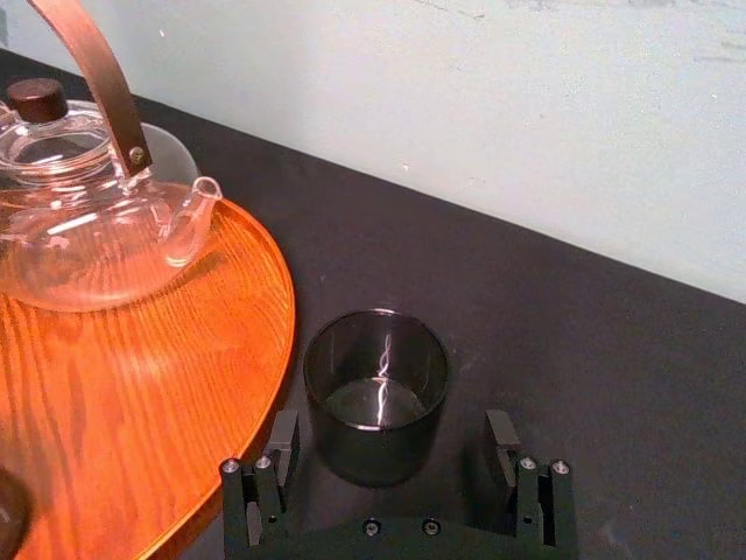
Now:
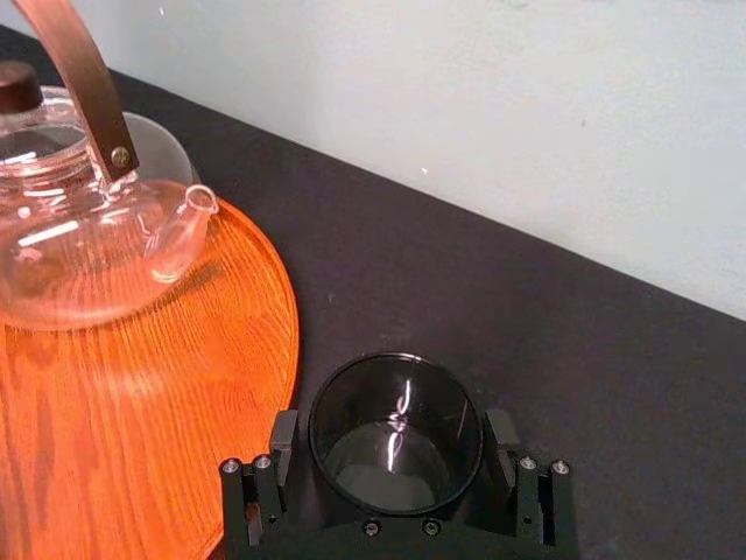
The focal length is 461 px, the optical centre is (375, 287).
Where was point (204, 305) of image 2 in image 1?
[210, 287]
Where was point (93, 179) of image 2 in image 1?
[112, 177]
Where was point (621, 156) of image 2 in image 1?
[575, 143]
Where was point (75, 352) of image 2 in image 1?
[98, 330]
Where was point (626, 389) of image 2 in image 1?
[585, 345]
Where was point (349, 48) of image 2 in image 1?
[332, 59]
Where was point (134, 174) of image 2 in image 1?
[148, 171]
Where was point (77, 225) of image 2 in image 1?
[99, 216]
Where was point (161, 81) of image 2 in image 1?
[161, 96]
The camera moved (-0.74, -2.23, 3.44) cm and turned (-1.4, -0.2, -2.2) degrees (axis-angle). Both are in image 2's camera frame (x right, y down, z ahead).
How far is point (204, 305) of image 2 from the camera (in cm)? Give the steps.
Same point in image 1: (210, 287)
Lens distortion: small
Corrected for the turn = (210, 287) rotated by (1.4, 0.2, 2.2) degrees = (212, 269)
Shift in y = 269 - 305 = -36 px
Pixels from centre = 269 - 287 = -18 px
Depth = (focal length * move down - pixels from centre * move ahead) / shift = (461 * (-2.23) - (-18) * 3.44) / (-36) = (-1028.03 - (-61.92)) / (-36) = -966.11 / (-36) = 26.8 cm
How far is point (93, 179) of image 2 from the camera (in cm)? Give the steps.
Same point in image 1: (112, 177)
Lens distortion: small
Corrected for the turn = (112, 177) rotated by (1.4, 0.2, 2.2) degrees = (117, 155)
Shift in x = 117 - 93 = 24 px
Pixels from centre = 117 - 375 = -258 px
Depth = (focal length * move right - pixels from centre * move ahead) / shift = (461 * (-0.74) - (-258) * 3.44) / 24 = (-341.14 - (-887.52)) / 24 = 546.38 / 24 = 22.8 cm
